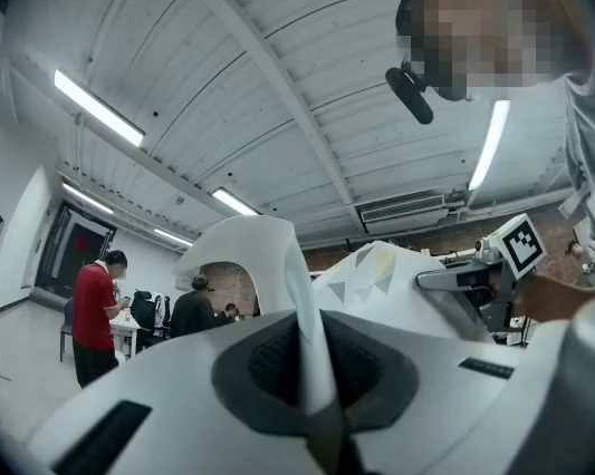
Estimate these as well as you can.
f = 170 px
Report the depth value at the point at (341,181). roughly 75.9 in
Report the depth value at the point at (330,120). roughly 55.3 in
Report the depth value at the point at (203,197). roughly 97.7 in
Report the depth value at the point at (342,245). roughly 132.3 in
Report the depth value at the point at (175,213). roughly 126.5 in
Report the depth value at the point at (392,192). roughly 88.0 in
